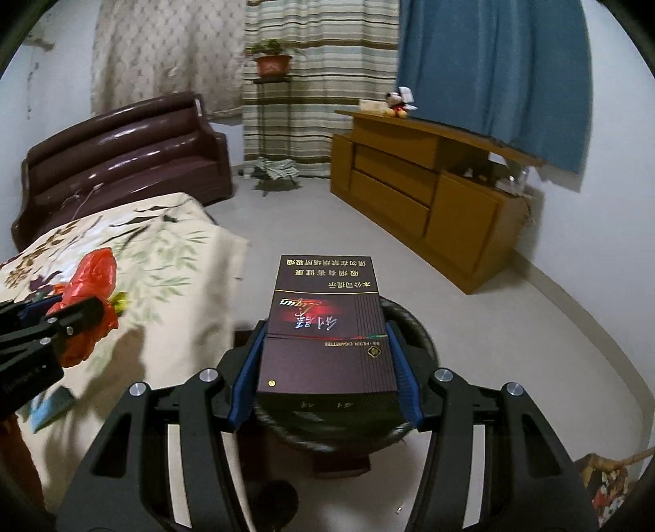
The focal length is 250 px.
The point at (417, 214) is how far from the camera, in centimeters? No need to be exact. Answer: 123
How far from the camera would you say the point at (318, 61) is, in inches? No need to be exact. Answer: 64
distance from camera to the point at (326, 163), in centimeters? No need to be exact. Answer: 219
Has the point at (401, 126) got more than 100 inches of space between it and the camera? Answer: No.
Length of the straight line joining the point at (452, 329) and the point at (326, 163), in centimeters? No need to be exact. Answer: 181
